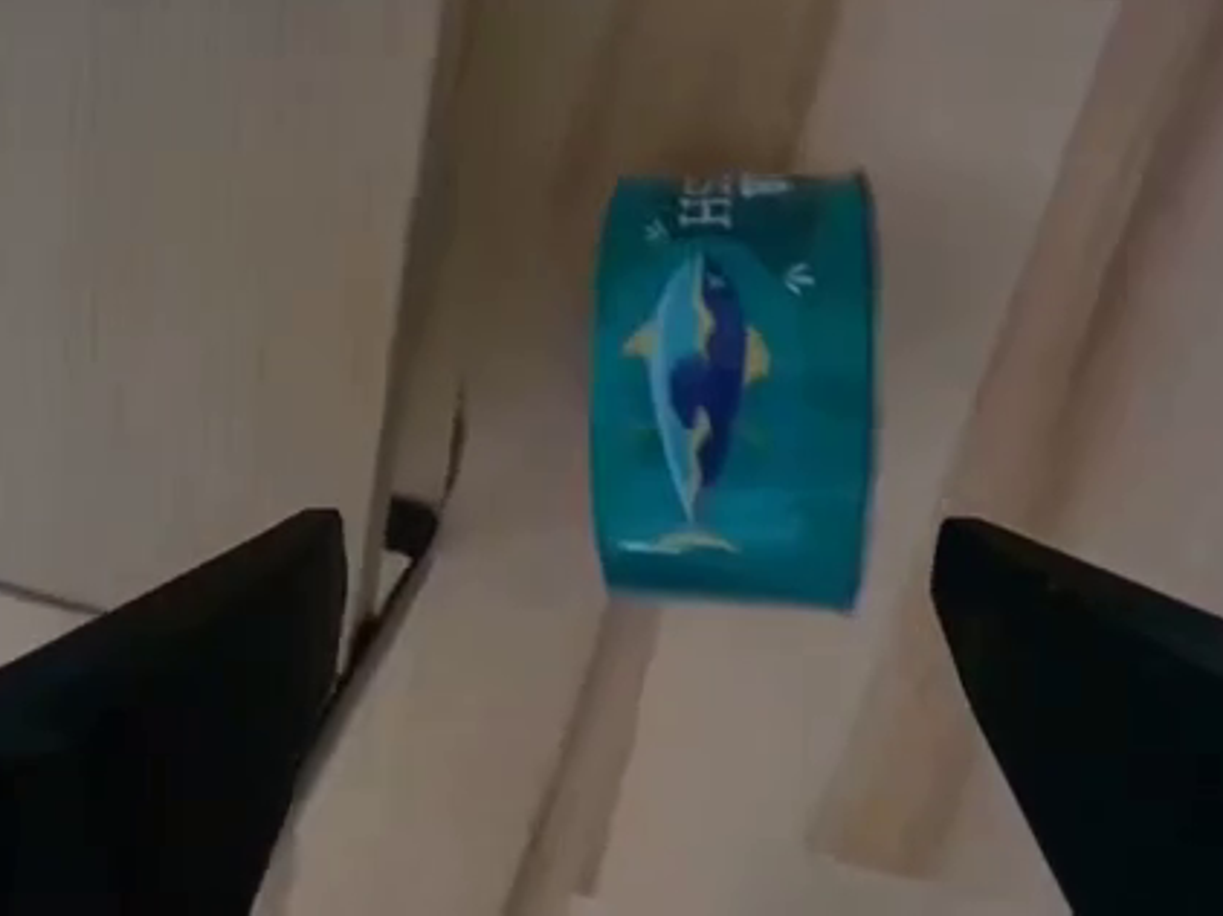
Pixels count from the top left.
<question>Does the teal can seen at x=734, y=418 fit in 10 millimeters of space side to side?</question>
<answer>no</answer>
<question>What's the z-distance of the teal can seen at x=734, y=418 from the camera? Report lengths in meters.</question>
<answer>The teal can seen at x=734, y=418 sits about 0.11 meters away.</answer>
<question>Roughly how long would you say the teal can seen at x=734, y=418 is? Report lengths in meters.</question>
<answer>Estimated 0.05 meters.</answer>
